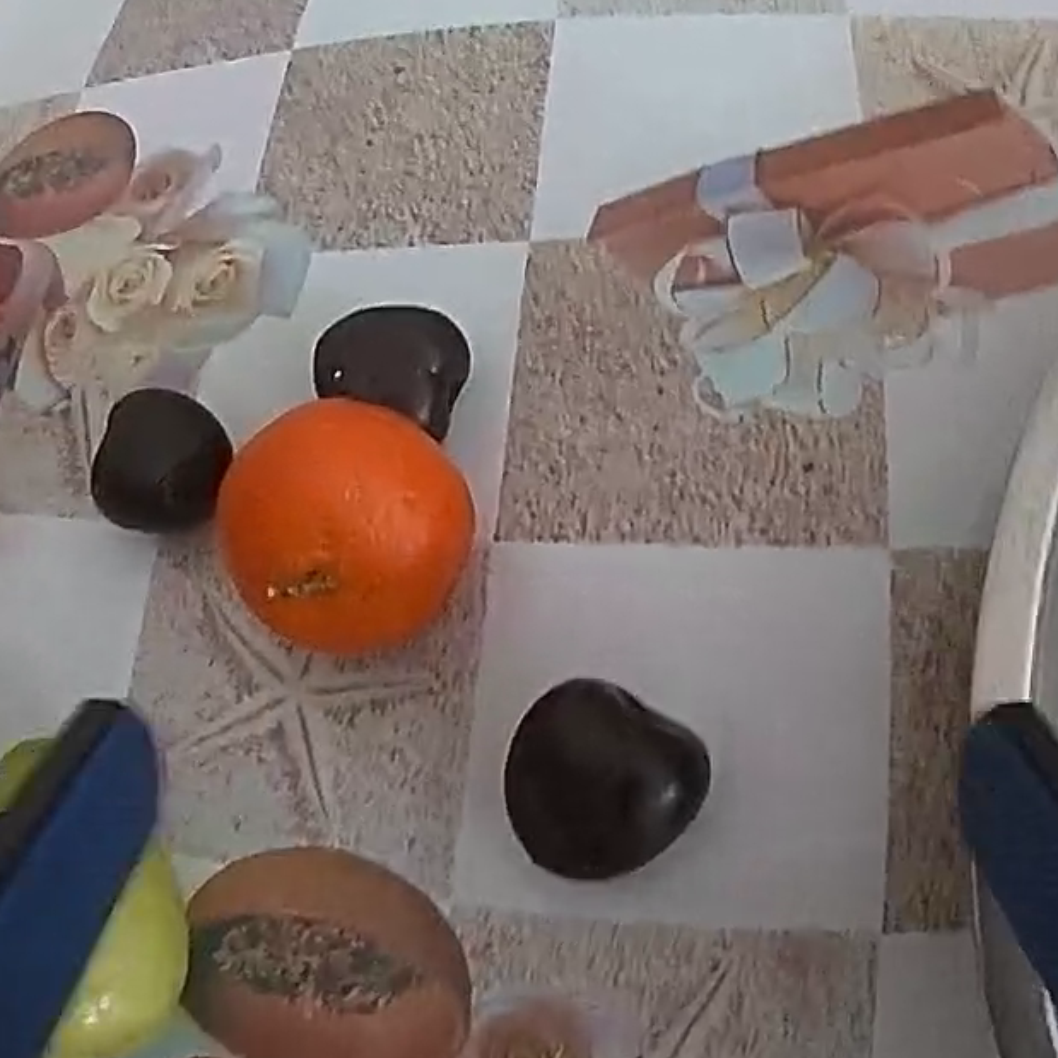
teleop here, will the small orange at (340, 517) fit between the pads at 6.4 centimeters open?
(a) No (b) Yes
(b)
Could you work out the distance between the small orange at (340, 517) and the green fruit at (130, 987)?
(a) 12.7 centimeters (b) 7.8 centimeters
(b)
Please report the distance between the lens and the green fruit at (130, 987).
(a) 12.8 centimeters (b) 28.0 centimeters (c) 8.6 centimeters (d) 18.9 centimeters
(a)
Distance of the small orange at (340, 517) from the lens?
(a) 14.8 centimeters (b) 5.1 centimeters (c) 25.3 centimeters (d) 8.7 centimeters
(a)
